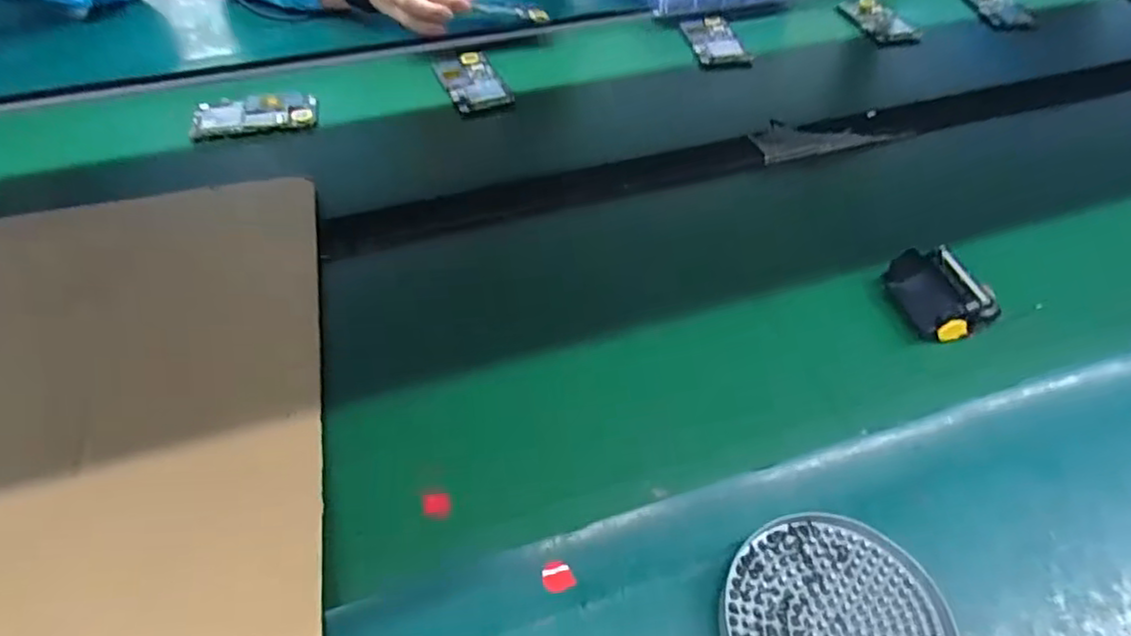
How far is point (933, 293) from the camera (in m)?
0.47
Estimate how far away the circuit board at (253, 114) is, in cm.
67.5
